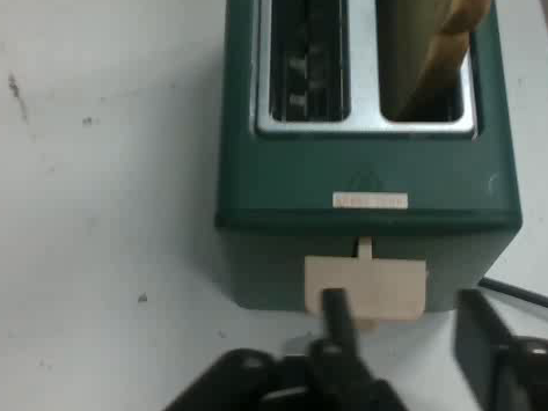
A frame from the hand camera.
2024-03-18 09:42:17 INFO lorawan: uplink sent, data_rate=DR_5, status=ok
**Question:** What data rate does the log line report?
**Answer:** The log line reports a data rate of DR_5.

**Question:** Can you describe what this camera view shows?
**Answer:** A dark green toaster with silver trim around its slots sits on a white, slightly marked surface. A slice of bread sticks out of the right slot, and the left slot is empty. There is a beige lever on the near end, and black gripper fingers reach in from the bottom of the view.

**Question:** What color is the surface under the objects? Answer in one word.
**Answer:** White

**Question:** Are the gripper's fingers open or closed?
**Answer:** They are open.

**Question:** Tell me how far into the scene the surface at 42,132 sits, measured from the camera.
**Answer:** It's about 19.1 in away.

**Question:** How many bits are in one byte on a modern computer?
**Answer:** Eight bits

